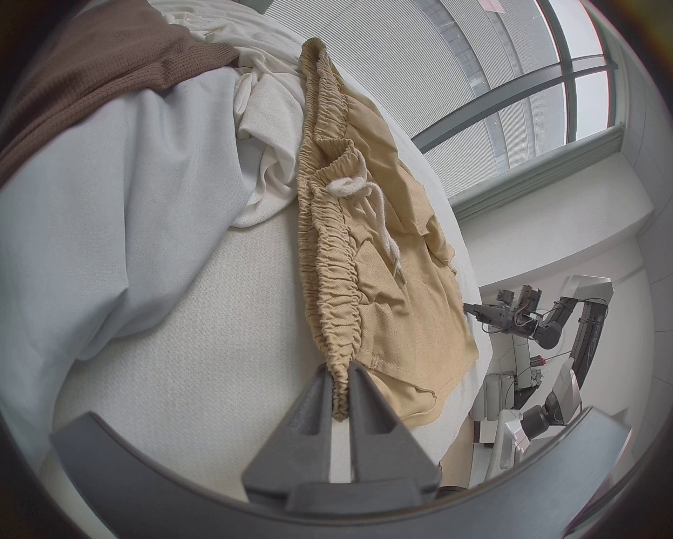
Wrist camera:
Q1. What's the distance to the point at [365, 333] from the camera position? Answer in centimeters.
A1. Roughly 9.8 centimeters from the viewpoint.

Q2. Between the point at [420, 263] and the point at [352, 204], what's closest to the camera?
A2. the point at [352, 204]

Q3. In this picture, how far from the camera is the point at [336, 436]? Answer in centimeters.
A3. It's 9.3 centimeters away.

Q4. how far away is the point at [266, 247] from the camera in this shot
Answer in centimeters.
A4. It's roughly 11.0 centimeters from the lens.

Q5. Distance of the point at [450, 178] from camera < 90 centimeters? Reply YES or NO.
A5. NO.

